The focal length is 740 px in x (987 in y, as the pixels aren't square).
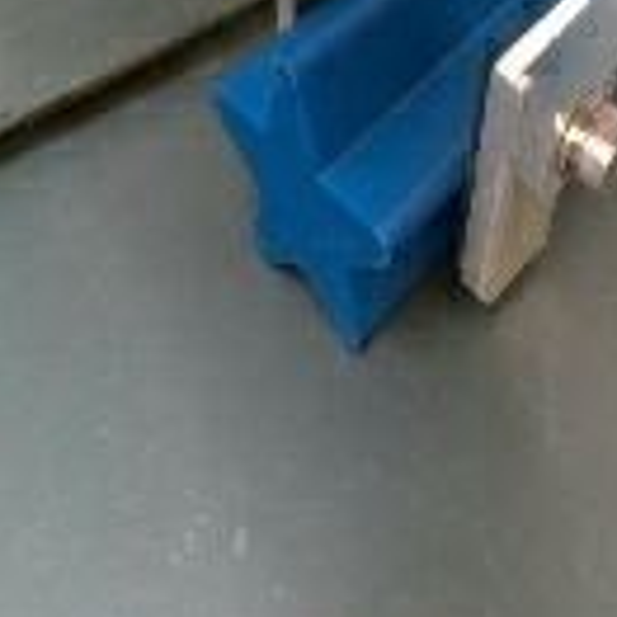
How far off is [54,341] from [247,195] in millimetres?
44

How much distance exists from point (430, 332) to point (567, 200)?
0.040 metres

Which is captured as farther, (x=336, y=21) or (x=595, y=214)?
(x=595, y=214)

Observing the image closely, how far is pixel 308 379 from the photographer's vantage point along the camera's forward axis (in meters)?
0.134

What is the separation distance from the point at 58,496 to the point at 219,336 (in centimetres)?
3.5

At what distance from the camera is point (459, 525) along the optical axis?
0.119 metres

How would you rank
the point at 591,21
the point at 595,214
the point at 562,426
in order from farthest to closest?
the point at 595,214 > the point at 562,426 > the point at 591,21

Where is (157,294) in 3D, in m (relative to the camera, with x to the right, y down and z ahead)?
(-0.029, -0.002, 0.146)

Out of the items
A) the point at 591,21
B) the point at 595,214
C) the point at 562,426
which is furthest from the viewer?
the point at 595,214

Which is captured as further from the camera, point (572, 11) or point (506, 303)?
point (506, 303)

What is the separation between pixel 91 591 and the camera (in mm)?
118

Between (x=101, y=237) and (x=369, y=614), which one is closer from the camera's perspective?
(x=369, y=614)

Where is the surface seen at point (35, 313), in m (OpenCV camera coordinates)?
(-0.052, 0.001, 0.145)

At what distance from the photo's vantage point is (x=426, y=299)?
5.56 inches

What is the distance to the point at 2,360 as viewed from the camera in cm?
14.0

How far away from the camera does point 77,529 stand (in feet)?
0.405

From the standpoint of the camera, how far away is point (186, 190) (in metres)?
0.159

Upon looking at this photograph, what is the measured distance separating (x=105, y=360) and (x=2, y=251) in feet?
0.107

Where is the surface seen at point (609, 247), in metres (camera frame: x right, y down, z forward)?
(0.061, -0.009, 0.145)

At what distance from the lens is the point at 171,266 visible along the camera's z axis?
14.9cm

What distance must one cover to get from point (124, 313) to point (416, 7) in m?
0.070

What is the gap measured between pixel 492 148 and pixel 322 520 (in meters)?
0.053

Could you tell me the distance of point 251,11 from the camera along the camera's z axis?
0.181 meters
